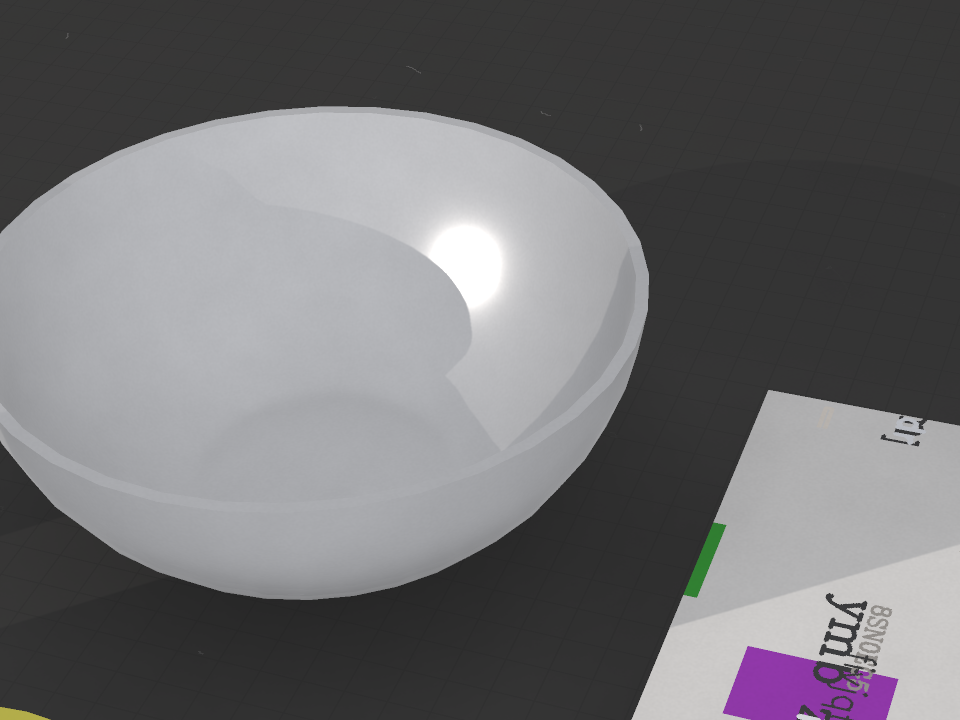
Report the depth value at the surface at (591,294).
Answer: The surface at (591,294) sits about 56.9 cm away.
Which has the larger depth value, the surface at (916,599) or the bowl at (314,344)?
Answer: That would be the bowl at (314,344).
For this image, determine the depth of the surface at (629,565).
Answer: The camera is 55.0 cm from the surface at (629,565).
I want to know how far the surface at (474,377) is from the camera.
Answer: The depth is 59.3 cm.
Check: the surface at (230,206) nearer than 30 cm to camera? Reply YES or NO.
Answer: NO
